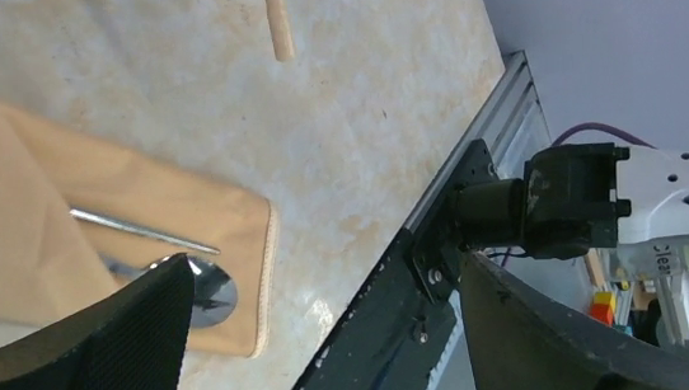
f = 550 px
Pixel 94,240 lies at roughly 24.2 cm from the camera.
From pixel 547,349 to pixel 584,127 it is 71.7 cm.
Of pixel 101,94 and pixel 547,349, the one nearer the lens is pixel 547,349.
The distance from the camera to pixel 584,127 is 73.9 cm.
Along the camera's viewing axis, pixel 184,47 is 30.7 cm out.
